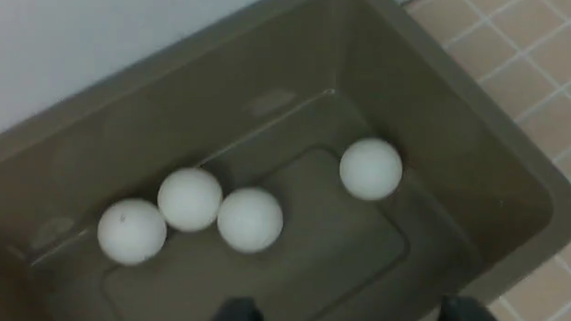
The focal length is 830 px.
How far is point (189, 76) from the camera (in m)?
0.497
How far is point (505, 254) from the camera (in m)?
0.495
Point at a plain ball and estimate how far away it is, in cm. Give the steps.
Position in the image: (131, 228)
Edges: (97, 231), (166, 231)
Span in the image = 166 - 97 = 69 px
Actual span: about 4.1 cm
Distance = focal length * actual span / span in the image = 830 * 4.1 / 69 = 49.3 cm
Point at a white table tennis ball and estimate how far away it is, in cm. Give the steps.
Position in the image: (250, 223)
Edges: (227, 196), (273, 242)
Span in the image = sqrt((273 - 227)^2 + (242 - 196)^2) = 65 px
Actual span: about 3.9 cm
Distance = focal length * actual span / span in the image = 830 * 3.9 / 65 = 49.8 cm
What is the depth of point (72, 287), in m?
0.513
